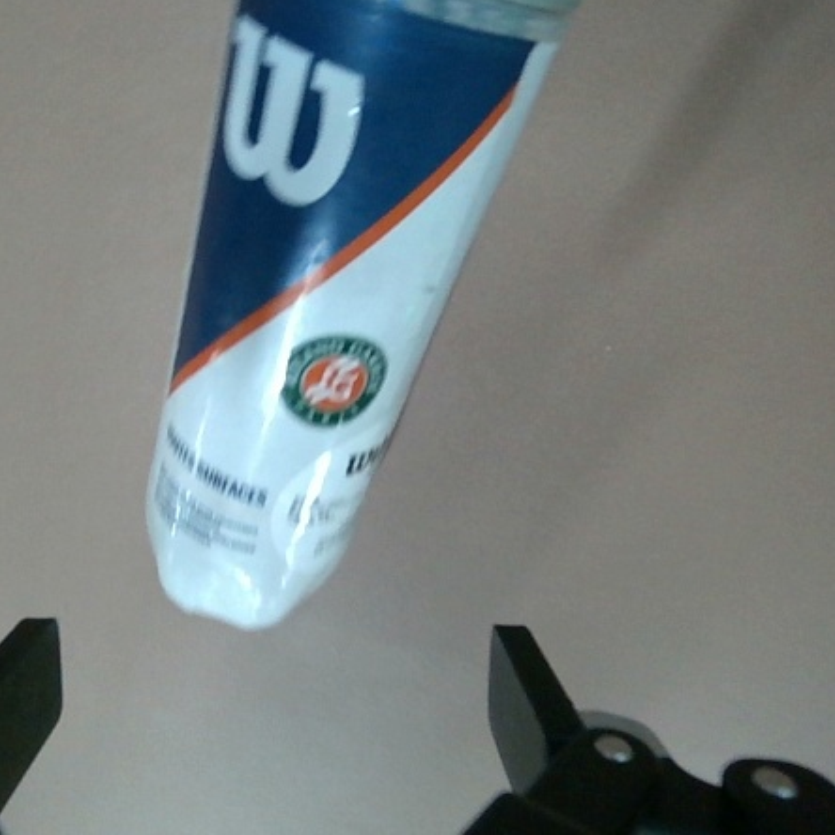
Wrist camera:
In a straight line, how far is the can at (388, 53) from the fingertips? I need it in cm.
13.1 centimetres.
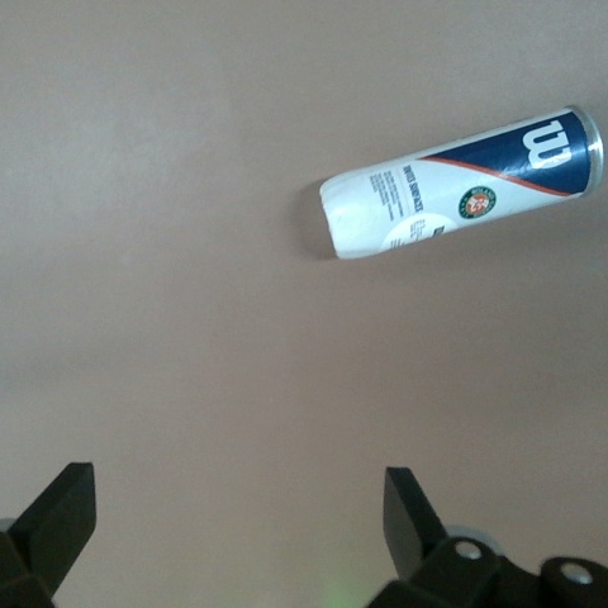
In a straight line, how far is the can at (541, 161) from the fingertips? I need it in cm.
35.0 centimetres.
